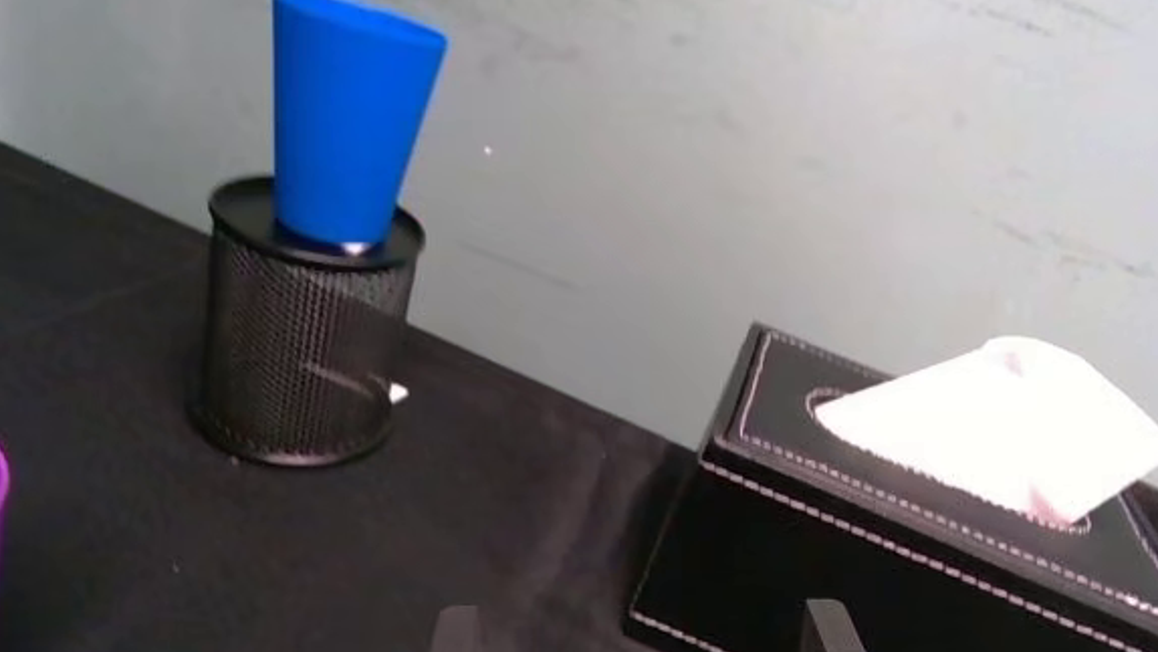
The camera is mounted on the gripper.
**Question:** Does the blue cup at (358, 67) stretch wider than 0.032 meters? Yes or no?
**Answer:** Yes

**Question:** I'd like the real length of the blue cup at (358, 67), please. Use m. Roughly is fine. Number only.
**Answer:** 0.09

